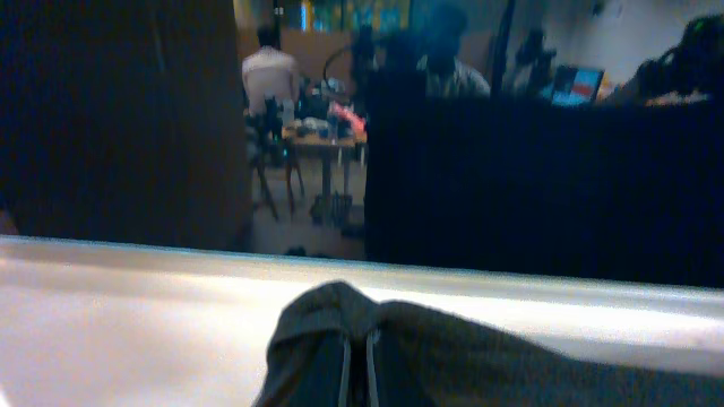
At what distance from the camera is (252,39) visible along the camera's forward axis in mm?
345

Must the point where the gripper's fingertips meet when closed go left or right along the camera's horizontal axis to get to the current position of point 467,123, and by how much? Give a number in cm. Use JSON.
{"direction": "right", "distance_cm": 10.1}

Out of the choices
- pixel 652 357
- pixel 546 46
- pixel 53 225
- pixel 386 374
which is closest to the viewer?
pixel 386 374

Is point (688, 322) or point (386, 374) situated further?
point (688, 322)

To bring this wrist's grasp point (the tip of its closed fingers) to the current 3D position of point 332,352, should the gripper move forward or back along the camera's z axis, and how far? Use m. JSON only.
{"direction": "back", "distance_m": 0.023}

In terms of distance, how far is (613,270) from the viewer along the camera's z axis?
38.2 cm

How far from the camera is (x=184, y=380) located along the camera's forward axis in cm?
43.3

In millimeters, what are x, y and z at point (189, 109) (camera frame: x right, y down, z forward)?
(-177, -97, 374)

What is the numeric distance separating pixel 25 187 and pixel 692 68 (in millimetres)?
695

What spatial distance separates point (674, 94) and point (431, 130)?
215 mm

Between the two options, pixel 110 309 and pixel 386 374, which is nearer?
pixel 386 374

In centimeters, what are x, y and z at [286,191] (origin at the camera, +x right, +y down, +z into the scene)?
(-8.2, -1.4, 39.6)

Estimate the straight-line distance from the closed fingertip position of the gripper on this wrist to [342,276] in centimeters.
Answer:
30.2

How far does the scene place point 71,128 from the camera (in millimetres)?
393

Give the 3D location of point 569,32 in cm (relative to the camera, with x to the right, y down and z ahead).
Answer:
(18.0, -15.0, 31.6)

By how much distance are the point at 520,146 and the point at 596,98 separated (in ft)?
0.25

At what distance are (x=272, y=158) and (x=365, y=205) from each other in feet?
0.36

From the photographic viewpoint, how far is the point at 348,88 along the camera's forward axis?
0.35m

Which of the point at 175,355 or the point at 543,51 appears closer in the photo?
the point at 543,51

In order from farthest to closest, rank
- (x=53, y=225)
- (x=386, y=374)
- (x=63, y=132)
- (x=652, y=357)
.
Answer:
(x=53, y=225), (x=63, y=132), (x=652, y=357), (x=386, y=374)

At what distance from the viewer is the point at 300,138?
14.72 inches

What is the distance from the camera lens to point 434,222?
387 millimetres

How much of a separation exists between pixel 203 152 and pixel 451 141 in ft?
0.85

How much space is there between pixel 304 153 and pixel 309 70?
81mm

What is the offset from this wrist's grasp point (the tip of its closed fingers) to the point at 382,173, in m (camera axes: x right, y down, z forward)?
(0.022, -0.065, 0.280)

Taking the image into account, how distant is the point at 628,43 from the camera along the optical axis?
0.31 metres

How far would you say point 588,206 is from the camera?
1.189ft
